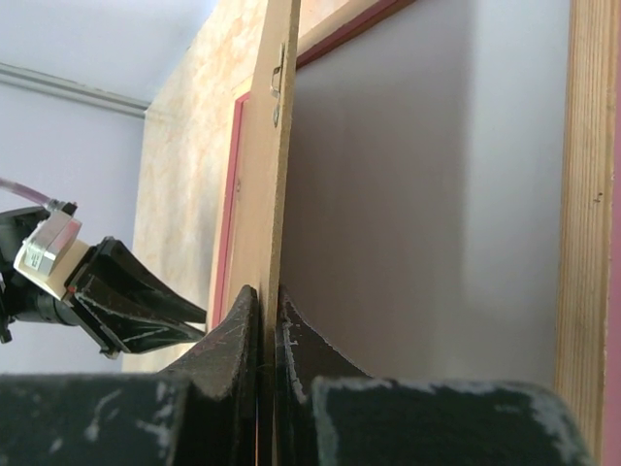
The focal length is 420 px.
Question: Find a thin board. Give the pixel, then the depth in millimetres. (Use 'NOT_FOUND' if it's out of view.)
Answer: [269, 175], 134 mm

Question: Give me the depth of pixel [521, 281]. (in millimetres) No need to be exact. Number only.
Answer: 180

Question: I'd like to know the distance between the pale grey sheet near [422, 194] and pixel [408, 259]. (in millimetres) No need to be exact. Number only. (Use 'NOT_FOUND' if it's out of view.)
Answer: 36

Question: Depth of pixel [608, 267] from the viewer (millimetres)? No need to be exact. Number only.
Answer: 155

